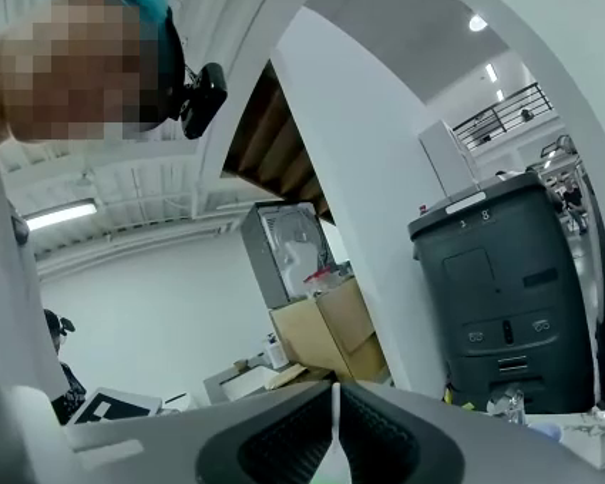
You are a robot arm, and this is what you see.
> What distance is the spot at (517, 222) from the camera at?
0.46 metres
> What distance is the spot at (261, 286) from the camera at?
1.95 metres
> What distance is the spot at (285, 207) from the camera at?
1.86 metres
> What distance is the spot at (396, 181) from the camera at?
1.18 metres
